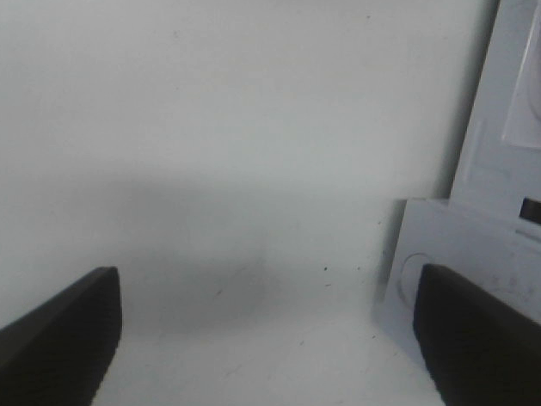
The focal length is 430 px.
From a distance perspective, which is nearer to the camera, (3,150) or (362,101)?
(3,150)

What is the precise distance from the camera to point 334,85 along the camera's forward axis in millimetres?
268

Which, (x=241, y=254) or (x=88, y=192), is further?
(x=241, y=254)

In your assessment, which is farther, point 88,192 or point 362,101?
point 362,101

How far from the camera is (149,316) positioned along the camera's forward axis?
0.264m

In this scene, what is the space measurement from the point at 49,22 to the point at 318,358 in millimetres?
268

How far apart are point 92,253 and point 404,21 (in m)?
0.237

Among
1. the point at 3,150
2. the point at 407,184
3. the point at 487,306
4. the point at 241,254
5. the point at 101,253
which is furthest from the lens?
the point at 407,184

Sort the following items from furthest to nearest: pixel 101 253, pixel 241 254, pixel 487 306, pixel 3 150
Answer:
pixel 241 254 > pixel 101 253 > pixel 3 150 > pixel 487 306

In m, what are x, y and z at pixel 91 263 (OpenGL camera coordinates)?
(-0.100, -0.034, -0.244)

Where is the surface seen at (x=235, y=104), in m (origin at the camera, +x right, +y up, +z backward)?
(-0.021, 0.058, -0.250)

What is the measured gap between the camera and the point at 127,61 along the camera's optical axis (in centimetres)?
22.5

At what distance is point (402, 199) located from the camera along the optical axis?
308 mm

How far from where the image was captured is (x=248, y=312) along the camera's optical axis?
0.287 metres

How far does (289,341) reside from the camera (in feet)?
0.998

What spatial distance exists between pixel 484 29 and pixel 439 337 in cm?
26.1

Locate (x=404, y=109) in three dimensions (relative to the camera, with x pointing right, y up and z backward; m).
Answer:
(0.091, 0.063, -0.290)

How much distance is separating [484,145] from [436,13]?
102 millimetres

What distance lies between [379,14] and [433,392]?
11.86 inches

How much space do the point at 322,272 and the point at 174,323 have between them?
10.4cm

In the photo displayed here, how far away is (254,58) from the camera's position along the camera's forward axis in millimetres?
247

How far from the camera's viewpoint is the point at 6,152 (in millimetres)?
217

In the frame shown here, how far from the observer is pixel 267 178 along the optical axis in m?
0.268
